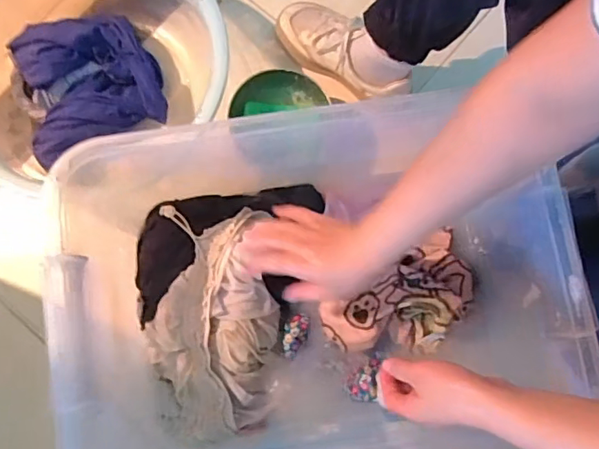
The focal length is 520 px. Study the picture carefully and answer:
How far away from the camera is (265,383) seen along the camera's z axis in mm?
627

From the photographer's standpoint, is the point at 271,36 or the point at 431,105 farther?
the point at 271,36

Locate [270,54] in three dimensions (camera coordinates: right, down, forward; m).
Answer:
(-0.045, -0.264, 0.812)

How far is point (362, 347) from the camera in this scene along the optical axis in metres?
0.626

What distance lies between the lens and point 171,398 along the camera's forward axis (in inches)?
24.01

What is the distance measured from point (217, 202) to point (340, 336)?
22.3cm

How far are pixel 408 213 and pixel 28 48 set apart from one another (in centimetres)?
59.6

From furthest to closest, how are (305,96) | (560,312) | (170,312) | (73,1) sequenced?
(73,1) > (305,96) > (170,312) > (560,312)

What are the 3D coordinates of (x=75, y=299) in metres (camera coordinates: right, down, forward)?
(-0.209, 0.071, 0.488)

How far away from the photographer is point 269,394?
625 millimetres

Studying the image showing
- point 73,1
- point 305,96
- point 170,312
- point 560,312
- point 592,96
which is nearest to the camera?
point 592,96

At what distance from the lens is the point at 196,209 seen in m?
0.643

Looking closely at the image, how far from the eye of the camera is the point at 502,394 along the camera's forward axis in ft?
1.368

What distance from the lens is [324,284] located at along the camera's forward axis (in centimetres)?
52.4

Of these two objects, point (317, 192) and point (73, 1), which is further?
point (73, 1)

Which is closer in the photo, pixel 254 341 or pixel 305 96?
pixel 254 341

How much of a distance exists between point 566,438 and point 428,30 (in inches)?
16.73

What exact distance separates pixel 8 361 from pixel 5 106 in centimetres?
38.4

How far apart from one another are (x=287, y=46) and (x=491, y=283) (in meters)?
0.446

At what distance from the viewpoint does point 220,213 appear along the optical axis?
0.644m

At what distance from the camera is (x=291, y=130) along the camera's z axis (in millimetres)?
496

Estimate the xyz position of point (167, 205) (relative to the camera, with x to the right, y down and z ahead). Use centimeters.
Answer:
(-15.9, -2.3, 63.0)

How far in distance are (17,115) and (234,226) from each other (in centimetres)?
43.0
